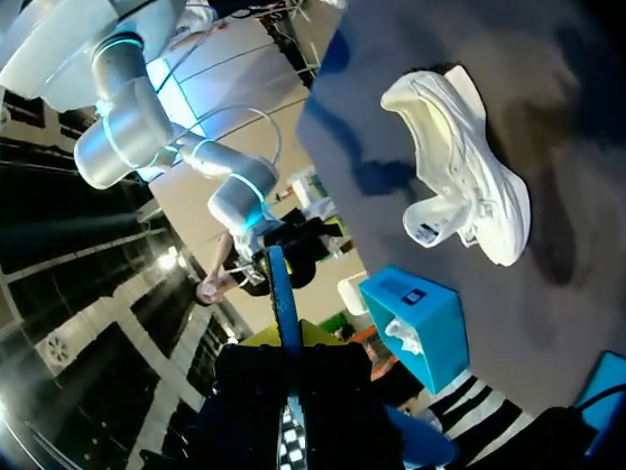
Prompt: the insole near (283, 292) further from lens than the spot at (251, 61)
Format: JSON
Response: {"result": false}

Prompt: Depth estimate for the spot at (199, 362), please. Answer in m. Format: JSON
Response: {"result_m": 5.226}

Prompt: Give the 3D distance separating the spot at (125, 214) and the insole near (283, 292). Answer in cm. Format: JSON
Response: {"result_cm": 683.6}

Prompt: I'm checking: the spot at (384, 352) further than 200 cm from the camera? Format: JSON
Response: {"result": true}

